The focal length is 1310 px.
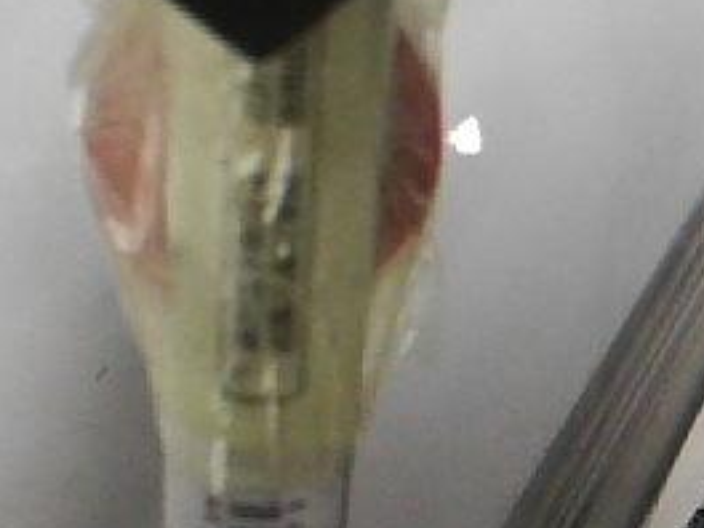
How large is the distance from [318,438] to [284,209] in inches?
0.69

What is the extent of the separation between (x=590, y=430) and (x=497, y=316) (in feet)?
0.087

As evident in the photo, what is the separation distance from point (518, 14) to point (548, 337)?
67 millimetres

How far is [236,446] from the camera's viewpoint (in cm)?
9.0

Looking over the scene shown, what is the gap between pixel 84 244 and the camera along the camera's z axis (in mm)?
196

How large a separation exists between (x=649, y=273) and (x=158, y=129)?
0.186m

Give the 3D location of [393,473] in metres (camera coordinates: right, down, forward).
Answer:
(0.007, 0.033, 0.208)

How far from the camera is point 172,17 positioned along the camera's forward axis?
81 mm

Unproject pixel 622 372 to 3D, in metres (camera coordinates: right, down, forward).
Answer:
(0.049, 0.020, 0.244)

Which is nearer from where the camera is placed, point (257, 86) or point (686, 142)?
point (257, 86)

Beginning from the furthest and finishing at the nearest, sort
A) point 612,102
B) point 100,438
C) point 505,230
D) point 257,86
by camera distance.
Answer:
point 612,102
point 505,230
point 100,438
point 257,86

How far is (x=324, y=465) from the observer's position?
0.092m

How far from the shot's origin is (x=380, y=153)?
0.084 m

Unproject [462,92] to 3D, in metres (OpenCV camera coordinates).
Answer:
(0.020, -0.032, 0.248)

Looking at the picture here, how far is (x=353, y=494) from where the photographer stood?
20.3cm

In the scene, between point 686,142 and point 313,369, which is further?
point 686,142

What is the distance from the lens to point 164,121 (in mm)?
84

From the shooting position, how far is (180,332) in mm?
88

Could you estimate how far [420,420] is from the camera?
0.215 meters

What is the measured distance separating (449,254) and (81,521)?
84mm

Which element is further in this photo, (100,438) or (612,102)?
(612,102)

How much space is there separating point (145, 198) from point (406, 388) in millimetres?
133

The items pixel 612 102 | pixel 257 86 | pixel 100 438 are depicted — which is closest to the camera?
pixel 257 86
